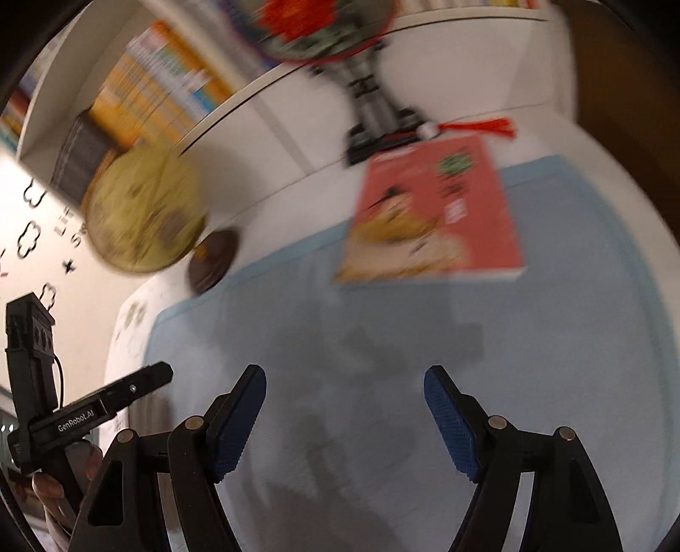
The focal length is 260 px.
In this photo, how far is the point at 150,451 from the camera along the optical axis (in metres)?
0.058

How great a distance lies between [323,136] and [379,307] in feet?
0.969

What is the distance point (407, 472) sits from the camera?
0.160m

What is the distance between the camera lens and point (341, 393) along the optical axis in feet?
0.701

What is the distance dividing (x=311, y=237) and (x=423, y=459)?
0.274 meters

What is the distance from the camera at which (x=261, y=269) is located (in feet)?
1.118

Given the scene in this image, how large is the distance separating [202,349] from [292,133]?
0.350 meters

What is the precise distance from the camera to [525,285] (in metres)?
0.180

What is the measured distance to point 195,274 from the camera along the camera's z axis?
413 mm

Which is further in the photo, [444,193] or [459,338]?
[444,193]

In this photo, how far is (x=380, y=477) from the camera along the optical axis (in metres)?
0.166

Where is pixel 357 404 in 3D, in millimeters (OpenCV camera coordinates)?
(12, 86, 203)

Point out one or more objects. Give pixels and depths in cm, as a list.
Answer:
- mat (552, 340): 15.1 cm

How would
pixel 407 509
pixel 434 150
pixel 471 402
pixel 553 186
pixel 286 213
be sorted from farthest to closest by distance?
pixel 286 213 → pixel 434 150 → pixel 553 186 → pixel 407 509 → pixel 471 402

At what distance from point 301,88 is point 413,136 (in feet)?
0.585

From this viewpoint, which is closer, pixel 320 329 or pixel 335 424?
pixel 335 424

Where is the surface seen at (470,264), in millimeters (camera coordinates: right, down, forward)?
(108, -30, 203)

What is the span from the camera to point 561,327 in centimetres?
15.0
